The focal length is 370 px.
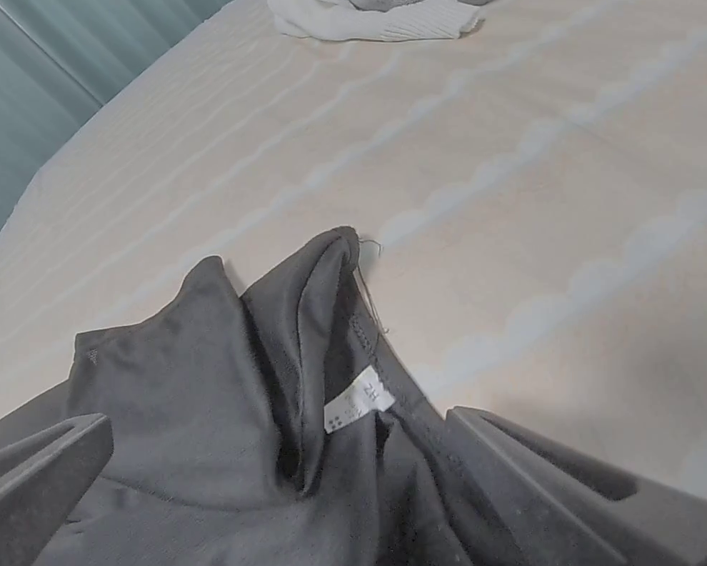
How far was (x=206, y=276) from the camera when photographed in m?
0.221

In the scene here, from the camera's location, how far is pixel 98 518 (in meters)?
0.162

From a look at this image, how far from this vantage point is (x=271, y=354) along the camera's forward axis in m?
0.172

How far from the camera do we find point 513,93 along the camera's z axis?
0.201m

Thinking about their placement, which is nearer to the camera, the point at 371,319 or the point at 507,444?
the point at 507,444

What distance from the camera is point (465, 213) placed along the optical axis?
0.180 metres

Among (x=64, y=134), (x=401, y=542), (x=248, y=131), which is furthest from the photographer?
(x=64, y=134)

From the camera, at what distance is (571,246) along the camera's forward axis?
5.85 inches

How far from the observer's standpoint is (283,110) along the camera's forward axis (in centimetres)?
31.6

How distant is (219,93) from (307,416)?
0.444 m

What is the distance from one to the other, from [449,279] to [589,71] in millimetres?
152

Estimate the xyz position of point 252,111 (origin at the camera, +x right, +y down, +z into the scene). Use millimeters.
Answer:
(-100, -176, 346)

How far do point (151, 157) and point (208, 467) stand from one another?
43.4 centimetres

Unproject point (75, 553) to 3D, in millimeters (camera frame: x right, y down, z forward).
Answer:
(-148, 165, 152)

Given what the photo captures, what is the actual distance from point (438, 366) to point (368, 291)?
2.00 inches

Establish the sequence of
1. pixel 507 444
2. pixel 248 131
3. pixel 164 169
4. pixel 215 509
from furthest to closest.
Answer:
pixel 164 169 > pixel 248 131 > pixel 215 509 > pixel 507 444

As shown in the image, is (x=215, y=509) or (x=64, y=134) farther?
(x=64, y=134)

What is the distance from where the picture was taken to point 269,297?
18.3cm

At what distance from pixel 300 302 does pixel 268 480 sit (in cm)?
7.5

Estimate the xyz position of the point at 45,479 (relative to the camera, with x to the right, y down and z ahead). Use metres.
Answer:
(-0.059, 0.043, 0.054)

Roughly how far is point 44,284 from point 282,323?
0.476m

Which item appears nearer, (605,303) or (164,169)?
(605,303)

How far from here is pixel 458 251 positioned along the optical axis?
0.172 meters
